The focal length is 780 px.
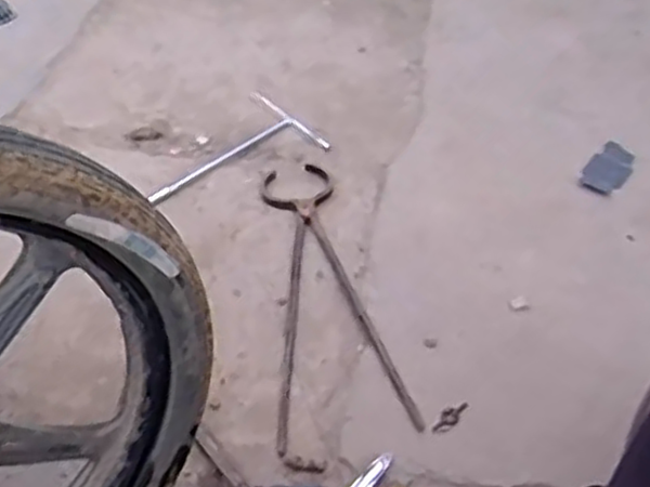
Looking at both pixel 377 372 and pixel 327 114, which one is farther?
pixel 327 114

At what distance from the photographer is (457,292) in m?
1.055

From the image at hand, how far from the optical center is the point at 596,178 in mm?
1177

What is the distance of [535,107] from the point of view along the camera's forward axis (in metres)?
1.311

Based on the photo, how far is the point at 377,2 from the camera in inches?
60.41

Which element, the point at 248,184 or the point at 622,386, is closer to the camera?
the point at 622,386

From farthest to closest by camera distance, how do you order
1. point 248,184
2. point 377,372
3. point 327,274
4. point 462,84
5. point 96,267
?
1. point 462,84
2. point 248,184
3. point 327,274
4. point 377,372
5. point 96,267

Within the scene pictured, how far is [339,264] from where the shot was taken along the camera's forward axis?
108.3cm

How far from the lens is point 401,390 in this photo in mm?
938

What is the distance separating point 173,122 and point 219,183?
0.600 feet

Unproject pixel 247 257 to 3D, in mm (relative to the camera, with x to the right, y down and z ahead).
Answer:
(-108, 19, 1078)

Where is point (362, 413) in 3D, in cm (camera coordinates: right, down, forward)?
(4.3, 19.8, 91.7)

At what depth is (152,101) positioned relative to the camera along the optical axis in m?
1.315

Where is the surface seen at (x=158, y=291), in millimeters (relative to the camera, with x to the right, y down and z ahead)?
(-140, 41, 656)

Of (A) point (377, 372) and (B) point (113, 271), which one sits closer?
(B) point (113, 271)

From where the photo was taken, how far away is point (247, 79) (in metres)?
1.347

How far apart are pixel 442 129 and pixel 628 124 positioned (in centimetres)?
30.0

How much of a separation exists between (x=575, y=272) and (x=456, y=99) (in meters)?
0.370

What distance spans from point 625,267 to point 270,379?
50.6 centimetres

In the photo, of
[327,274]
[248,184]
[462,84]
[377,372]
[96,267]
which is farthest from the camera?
[462,84]

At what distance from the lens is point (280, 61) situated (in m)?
1.378

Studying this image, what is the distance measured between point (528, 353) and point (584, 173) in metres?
0.341
